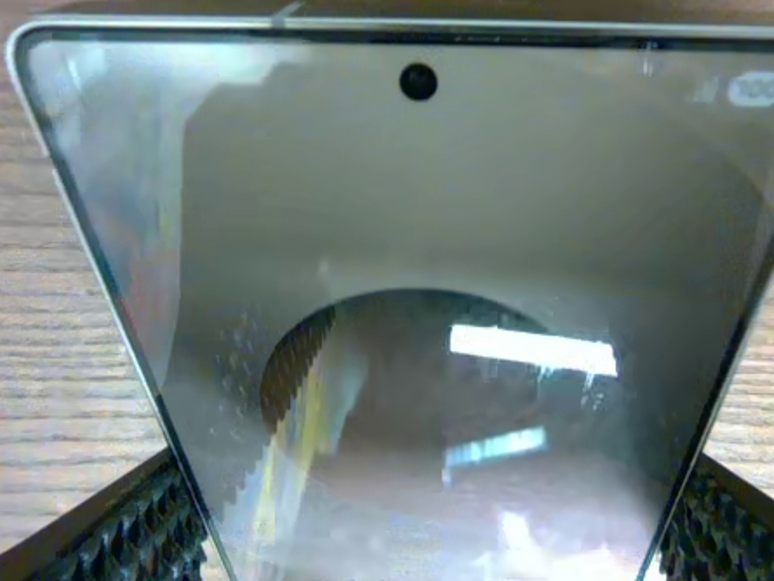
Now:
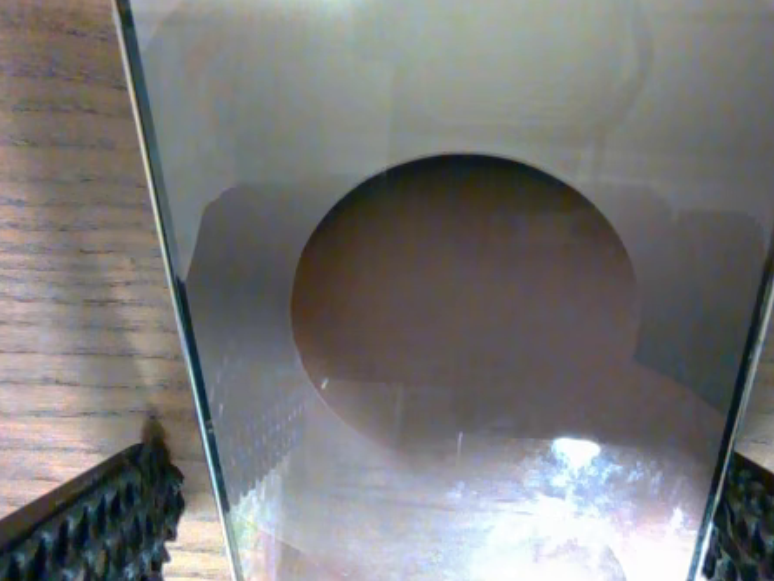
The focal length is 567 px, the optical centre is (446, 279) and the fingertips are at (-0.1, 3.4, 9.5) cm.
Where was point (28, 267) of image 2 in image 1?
[45, 355]
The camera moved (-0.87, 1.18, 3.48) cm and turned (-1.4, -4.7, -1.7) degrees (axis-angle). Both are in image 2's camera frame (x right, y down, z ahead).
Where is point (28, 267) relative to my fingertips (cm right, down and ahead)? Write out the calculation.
In image 1: (45, 355)
Lens distortion: small
With the camera's turn undone = (45, 355) rotated by (1.4, 4.7, 1.7) degrees = (110, 327)
Disparity in x = 110 - 28 = 82 px
Pixels from centre = 110 - 446 = -336 px
Depth = (focal length * move right - pixels from centre * move ahead) / disparity = (567 * (-0.87) - (-336) * 3.48) / 82 = (-493.29 - (-1169.28)) / 82 = 675.99 / 82 = 8.2 cm
Right of the camera = (x - centre x) * depth / focal length = (28 - 446) * 8.2 / 567 = -6.0 cm
Down from the camera = (y - centre y) * depth / focal length = (267 - 279) * 8.2 / 567 = -0.2 cm
Offset = (right, down, depth) - fingertips = (-6.0, -0.2, 8.2) - (-0.1, 3.4, 9.5) = (-5.9, -3.6, -1.3) cm
Between the fingers? no
